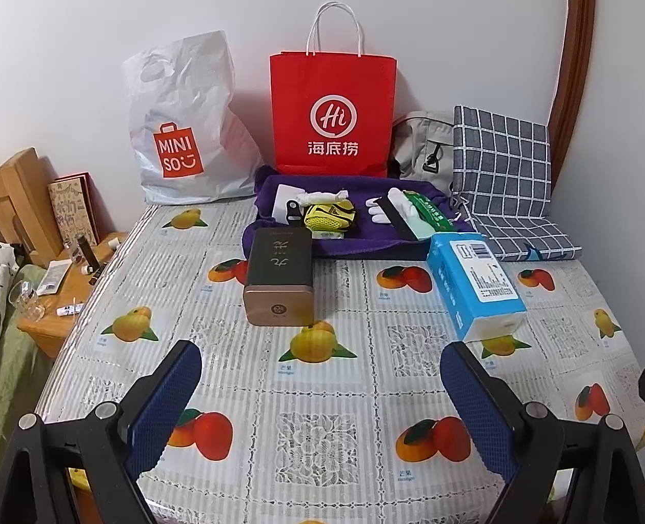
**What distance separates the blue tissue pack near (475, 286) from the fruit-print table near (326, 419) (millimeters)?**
About 239 mm.

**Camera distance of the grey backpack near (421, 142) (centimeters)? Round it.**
About 59 cm.

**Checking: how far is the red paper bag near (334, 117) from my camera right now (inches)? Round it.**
About 21 in.

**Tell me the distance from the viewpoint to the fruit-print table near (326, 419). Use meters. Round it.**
About 0.30 m.

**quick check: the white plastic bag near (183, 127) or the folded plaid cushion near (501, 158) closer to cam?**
The white plastic bag.

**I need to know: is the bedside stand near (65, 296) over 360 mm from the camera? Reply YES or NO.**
YES.

